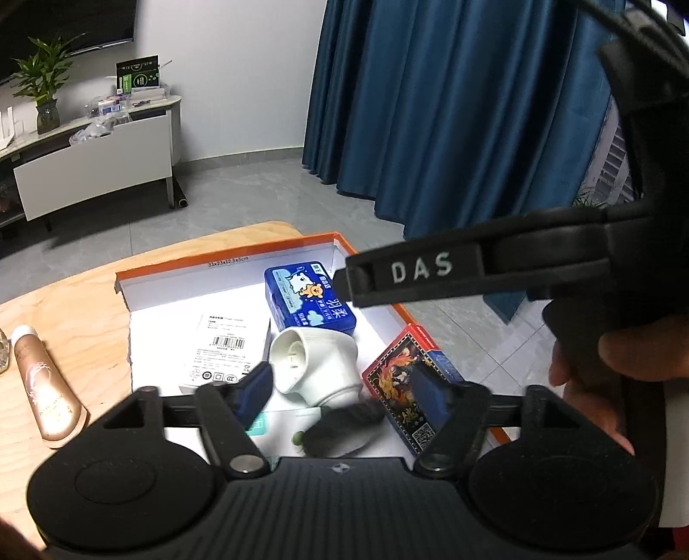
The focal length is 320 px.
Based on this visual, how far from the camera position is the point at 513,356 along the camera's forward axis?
845 mm

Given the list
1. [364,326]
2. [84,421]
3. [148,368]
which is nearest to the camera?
[84,421]

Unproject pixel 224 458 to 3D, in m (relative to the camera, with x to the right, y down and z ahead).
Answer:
(-0.027, 0.036, 0.061)

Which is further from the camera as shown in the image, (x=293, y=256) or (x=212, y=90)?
(x=212, y=90)

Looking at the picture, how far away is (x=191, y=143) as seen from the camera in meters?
1.35

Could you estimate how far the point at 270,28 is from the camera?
1106 millimetres

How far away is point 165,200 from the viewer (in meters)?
1.21

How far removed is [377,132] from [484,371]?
3.396ft

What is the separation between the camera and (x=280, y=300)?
0.27 meters

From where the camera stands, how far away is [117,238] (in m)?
0.97

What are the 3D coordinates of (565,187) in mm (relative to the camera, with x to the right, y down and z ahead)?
(585, -287, 671)

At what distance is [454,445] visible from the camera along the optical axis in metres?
0.07

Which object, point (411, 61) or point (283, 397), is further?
point (411, 61)

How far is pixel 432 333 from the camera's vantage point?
872mm

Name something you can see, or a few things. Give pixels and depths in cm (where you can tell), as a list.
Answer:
- rose-gold tube [43,388]
- white adapter [315,366]: 20.3 cm
- red card pack [405,384]
- orange-edged white box [224,263]: 29.1 cm
- black charger [340,431]
- blue tin [310,302]: 27.0 cm

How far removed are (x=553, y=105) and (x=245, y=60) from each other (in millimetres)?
1328

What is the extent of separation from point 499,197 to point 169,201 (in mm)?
1236

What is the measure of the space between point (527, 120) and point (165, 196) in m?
1.43
